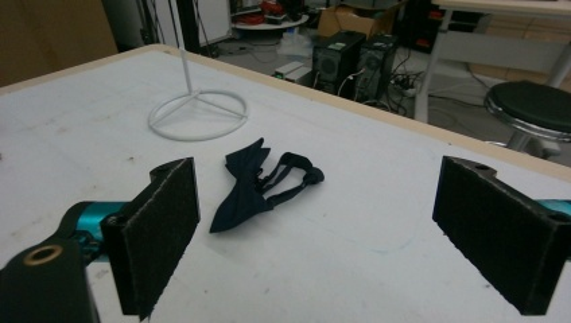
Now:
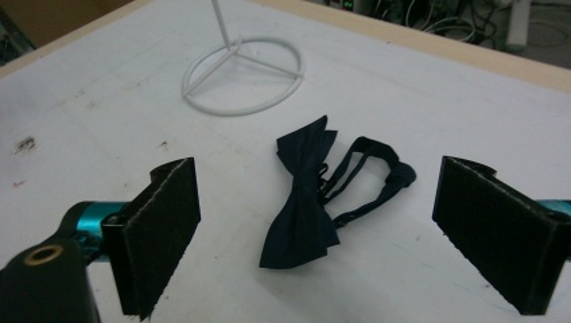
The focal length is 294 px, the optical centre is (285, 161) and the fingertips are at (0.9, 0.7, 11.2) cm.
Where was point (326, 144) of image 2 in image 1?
[262, 155]
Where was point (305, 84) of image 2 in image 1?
[248, 122]
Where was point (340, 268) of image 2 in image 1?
[269, 234]
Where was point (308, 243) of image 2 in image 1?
[246, 209]
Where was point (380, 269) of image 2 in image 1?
[298, 234]
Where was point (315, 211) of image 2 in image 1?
[252, 191]
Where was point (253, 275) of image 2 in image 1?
[204, 241]
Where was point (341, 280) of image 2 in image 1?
[269, 241]
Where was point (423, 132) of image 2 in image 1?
[331, 153]
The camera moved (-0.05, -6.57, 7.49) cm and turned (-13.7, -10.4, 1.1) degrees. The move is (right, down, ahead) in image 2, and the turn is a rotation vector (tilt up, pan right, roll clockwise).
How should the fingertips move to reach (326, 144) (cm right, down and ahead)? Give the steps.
Match in image 1: (262, 155)
Lens distortion: small
Without the rotation = (262, 155) rotated by (13.7, 10.4, -1.1) degrees = (315, 83)
Disparity in y = 83 − 144 = -61 px
Pixels from centre = 83 − 161 = -78 px
Depth = (focal length × move down − pixels from centre × move ahead) ÷ disparity = (294 × (-6.57) − (-78) × 7.49) ÷ (-61) = (-1931.58 − (-584.22)) ÷ (-61) = -1347.36 ÷ (-61) = 22.1 cm
Right of the camera = (x − centre x) × depth ÷ focal length = (326 − 285) × 22.1 ÷ 294 = 3.1 cm
Down from the camera = (y − centre y) × depth ÷ focal length = (144 − 161) × 22.1 ÷ 294 = -1.3 cm
From the fingertips = (right, down, depth) − fingertips = (3.1, -1.3, 22.1) − (0.9, 0.7, 11.2) = (2.2, -2.0, 10.9) cm
Is that point where the fingertips would close? no
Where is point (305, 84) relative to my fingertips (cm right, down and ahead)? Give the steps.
Match in image 1: (248, 122)
Lens distortion: small
Without the rotation = (248, 122) rotated by (13.7, 10.4, -1.1) degrees = (300, 47)
Disparity in y = 47 − 84 = -37 px
Pixels from centre = 47 − 161 = -114 px
Depth = (focal length × move down − pixels from centre × move ahead) ÷ disparity = (294 × (-6.57) − (-114) × 7.49) ÷ (-37) = (-1931.58 − (-853.86)) ÷ (-37) = -1077.72 ÷ (-37) = 29.1 cm
Right of the camera = (x − centre x) × depth ÷ focal length = (305 − 285) × 29.1 ÷ 294 = 2.0 cm
Down from the camera = (y − centre y) × depth ÷ focal length = (84 − 161) × 29.1 ÷ 294 = -7.6 cm
From the fingertips = (right, down, depth) − fingertips = (2.0, -7.6, 29.1) − (0.9, 0.7, 11.2) = (1.1, -8.3, 17.9) cm
Is that point where the fingertips would close? no
